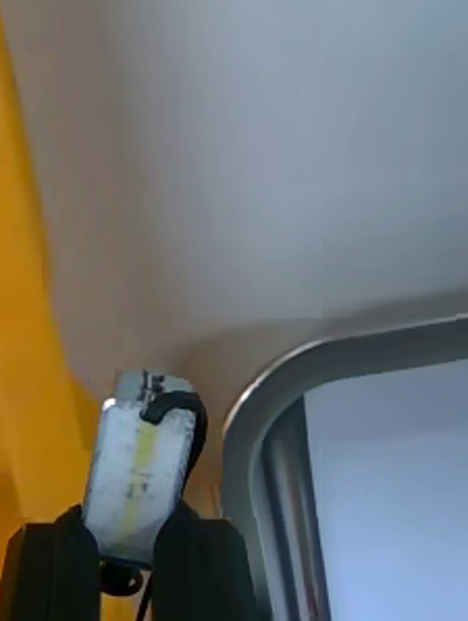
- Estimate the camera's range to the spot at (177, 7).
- 0.211m
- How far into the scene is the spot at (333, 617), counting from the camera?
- 0.276m
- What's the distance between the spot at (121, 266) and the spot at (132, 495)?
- 0.134m
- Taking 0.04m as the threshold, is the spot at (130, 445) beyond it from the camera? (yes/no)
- yes
